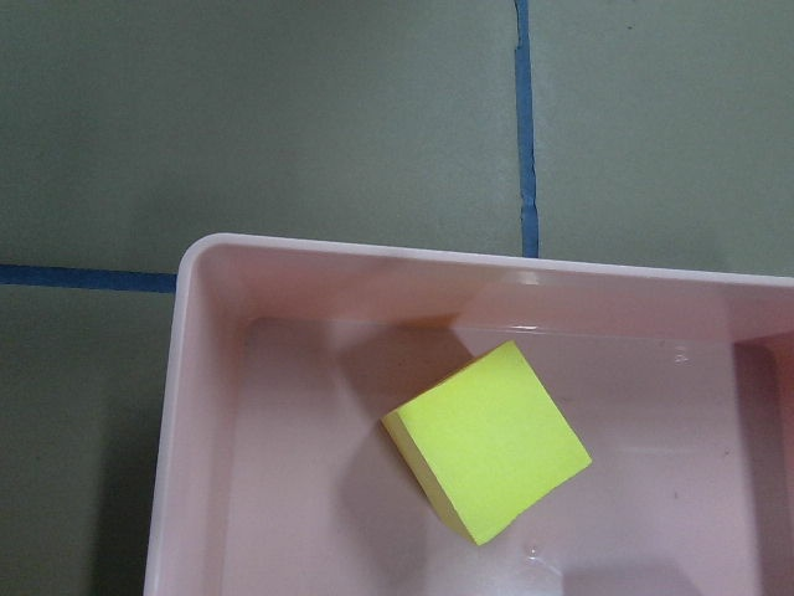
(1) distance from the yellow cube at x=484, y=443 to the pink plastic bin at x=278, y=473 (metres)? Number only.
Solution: 0.107
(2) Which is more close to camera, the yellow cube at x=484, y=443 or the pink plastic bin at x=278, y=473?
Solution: yellow cube
